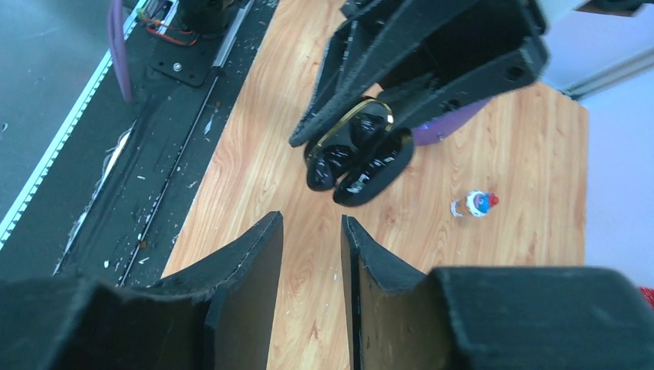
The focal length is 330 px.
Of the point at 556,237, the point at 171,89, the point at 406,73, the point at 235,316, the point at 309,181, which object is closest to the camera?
the point at 235,316

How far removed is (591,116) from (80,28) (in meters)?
0.965

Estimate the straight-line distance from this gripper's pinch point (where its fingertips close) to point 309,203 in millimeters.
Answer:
321

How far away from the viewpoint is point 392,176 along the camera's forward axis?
0.543 feet

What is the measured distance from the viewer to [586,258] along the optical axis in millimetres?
637

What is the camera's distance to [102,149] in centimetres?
39.0

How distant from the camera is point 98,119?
395 millimetres

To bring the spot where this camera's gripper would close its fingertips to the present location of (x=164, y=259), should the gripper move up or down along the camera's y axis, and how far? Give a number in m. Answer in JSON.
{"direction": "down", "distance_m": 0.075}

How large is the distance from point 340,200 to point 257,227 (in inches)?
2.21

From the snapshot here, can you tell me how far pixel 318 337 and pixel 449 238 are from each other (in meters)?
0.262

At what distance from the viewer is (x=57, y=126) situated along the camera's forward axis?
38.0cm

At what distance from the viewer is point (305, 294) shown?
0.439m

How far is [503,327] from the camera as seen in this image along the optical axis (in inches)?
1.24

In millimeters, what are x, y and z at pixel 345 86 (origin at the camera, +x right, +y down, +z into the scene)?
(11, -49, 169)

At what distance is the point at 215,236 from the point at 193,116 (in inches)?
6.39

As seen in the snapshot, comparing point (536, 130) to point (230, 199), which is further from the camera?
point (536, 130)

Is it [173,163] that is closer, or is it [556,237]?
[173,163]

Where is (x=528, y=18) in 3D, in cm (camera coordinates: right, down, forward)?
(9.2, -7.4, 14.7)

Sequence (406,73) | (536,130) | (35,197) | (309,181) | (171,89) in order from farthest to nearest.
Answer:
(536,130), (171,89), (35,197), (406,73), (309,181)

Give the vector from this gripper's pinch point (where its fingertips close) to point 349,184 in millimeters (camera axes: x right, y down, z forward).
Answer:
(19, -17, 17)

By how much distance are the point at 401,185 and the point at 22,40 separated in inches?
20.79

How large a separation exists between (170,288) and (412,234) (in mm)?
485

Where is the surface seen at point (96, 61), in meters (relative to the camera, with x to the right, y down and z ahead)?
(-0.284, -0.153, 0.410)

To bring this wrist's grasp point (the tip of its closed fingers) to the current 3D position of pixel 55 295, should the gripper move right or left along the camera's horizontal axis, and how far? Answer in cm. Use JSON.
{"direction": "left", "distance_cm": 2.2}

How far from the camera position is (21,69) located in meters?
0.380

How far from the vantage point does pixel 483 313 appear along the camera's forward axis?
32 mm

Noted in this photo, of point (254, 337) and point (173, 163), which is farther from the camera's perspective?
point (173, 163)
